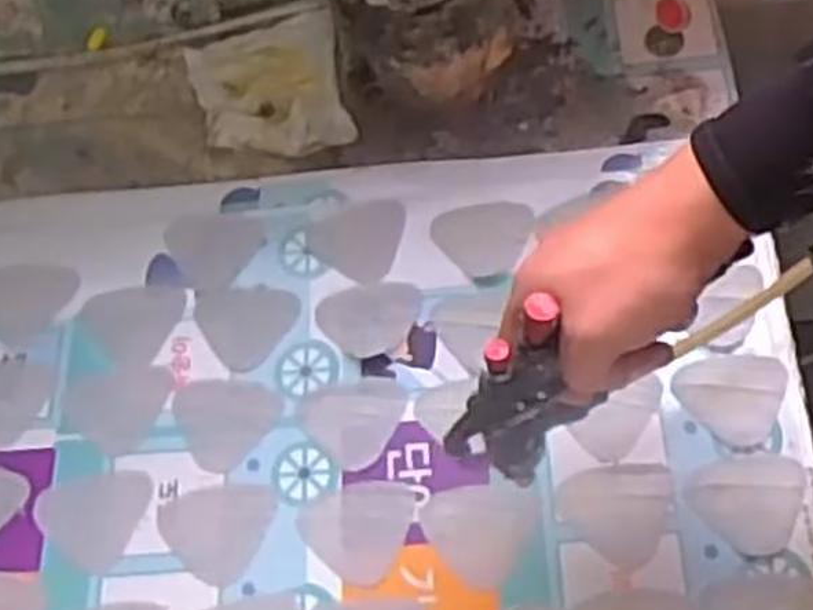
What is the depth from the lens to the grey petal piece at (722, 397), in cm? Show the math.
Edges: (671, 388), (787, 388)
Physical size parallel to the image plane ≈ 6.6 cm
Size in the image = 787 - 671 = 116 px
Focal length ≈ 1070 px
Depth = focal length * physical size / size in the image = 1070 * 6.6 / 116 = 60.9 cm
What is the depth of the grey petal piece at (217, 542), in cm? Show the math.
Edges: (158, 515), (274, 515)
Physical size parallel to the image plane ≈ 6.5 cm
Size in the image = 274 - 158 = 116 px
Depth = focal length * physical size / size in the image = 1070 * 6.5 / 116 = 60.0 cm
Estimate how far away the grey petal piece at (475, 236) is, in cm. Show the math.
Edges: (430, 227), (534, 227)
Physical size parallel to the image plane ≈ 6.4 cm
Size in the image = 534 - 430 = 104 px
Depth = focal length * physical size / size in the image = 1070 * 6.4 / 104 = 65.8 cm
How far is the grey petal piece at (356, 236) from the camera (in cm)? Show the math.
Edges: (307, 240), (401, 240)
Physical size parallel to the image plane ≈ 5.9 cm
Size in the image = 401 - 307 = 94 px
Depth = focal length * physical size / size in the image = 1070 * 5.9 / 94 = 67.2 cm
